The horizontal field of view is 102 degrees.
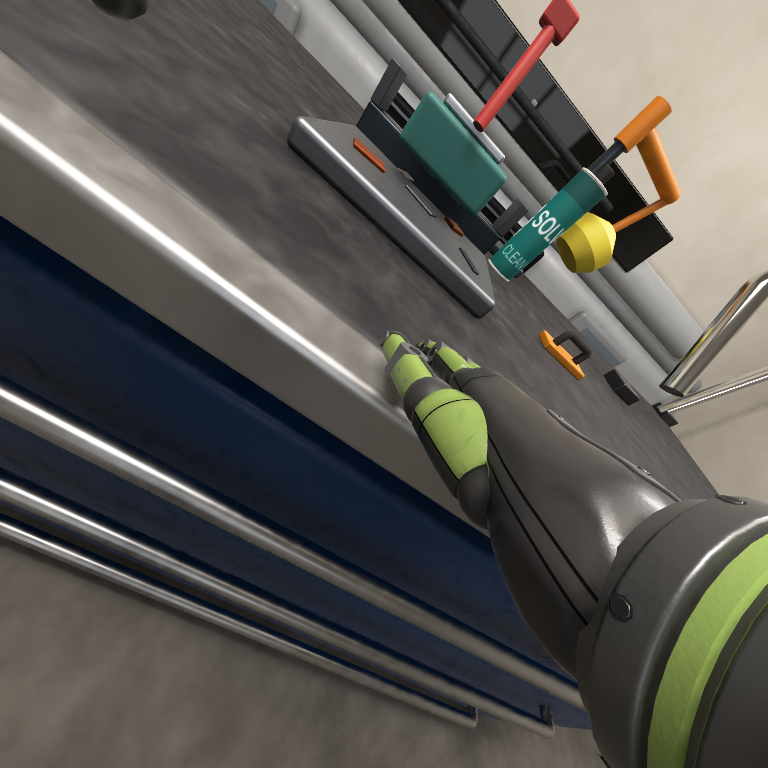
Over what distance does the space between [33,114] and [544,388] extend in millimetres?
461

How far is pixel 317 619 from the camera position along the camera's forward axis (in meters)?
0.53

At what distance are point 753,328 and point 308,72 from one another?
136.34 inches

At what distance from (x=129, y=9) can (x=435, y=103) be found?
392mm

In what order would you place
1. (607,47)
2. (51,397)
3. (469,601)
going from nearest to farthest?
(51,397) < (469,601) < (607,47)

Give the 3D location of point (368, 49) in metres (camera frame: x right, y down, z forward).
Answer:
(-0.088, -1.906, 1.753)

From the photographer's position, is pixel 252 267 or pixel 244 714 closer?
pixel 252 267

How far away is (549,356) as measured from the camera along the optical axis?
52.5cm

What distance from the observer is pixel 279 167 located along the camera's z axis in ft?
0.87

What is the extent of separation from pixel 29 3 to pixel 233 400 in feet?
0.86

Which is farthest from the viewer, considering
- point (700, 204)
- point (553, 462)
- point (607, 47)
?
point (700, 204)

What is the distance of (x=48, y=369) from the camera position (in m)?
0.30

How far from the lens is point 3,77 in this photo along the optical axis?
13.6 cm

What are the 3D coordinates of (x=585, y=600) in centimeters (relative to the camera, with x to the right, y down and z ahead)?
(3.8, 4.1, 5.8)

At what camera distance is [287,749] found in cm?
68.9

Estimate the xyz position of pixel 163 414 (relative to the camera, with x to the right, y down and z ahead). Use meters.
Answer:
(-0.220, 0.030, 0.307)

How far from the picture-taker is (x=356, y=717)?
79.8 centimetres

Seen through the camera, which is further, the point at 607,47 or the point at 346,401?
the point at 607,47

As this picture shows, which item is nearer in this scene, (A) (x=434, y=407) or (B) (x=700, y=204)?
(A) (x=434, y=407)

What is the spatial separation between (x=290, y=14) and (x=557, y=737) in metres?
3.50

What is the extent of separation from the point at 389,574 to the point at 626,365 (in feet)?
9.54

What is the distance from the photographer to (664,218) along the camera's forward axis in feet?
6.77

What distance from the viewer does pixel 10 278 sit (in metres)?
0.24
